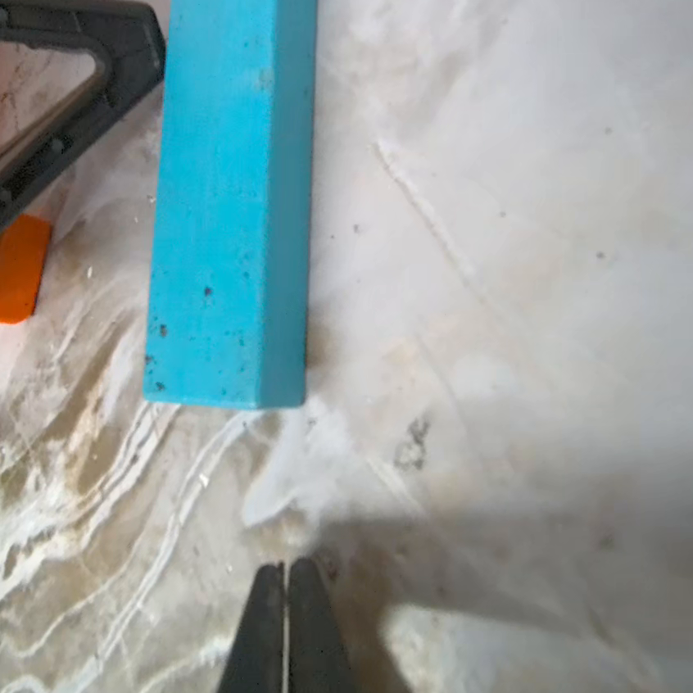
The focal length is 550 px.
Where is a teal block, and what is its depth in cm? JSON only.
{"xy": [231, 233], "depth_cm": 10.0}
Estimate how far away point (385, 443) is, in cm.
9.3
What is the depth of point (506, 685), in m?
0.08
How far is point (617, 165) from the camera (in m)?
0.08
